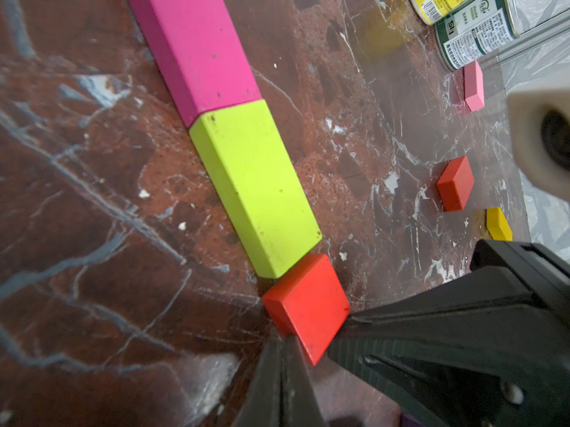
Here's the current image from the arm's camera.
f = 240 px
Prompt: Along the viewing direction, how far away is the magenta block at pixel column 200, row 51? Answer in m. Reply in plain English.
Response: Measured from the camera, the magenta block at pixel column 200, row 51 is 0.080 m away.

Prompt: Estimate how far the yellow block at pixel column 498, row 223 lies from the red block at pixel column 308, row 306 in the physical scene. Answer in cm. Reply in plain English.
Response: The segment joining the red block at pixel column 308, row 306 and the yellow block at pixel column 498, row 223 has a length of 34.0 cm.

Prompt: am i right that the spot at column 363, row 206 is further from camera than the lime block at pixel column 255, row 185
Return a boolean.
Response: True

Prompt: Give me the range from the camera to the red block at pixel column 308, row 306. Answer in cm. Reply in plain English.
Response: In camera coordinates, the red block at pixel column 308, row 306 has a depth of 9.5 cm.

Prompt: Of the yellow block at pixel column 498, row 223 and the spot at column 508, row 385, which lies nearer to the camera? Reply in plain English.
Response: Of the yellow block at pixel column 498, row 223 and the spot at column 508, row 385, the camera is closer to the spot at column 508, row 385.

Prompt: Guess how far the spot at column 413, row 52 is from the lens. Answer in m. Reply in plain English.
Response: In this image, the depth of the spot at column 413, row 52 is roughly 0.239 m.

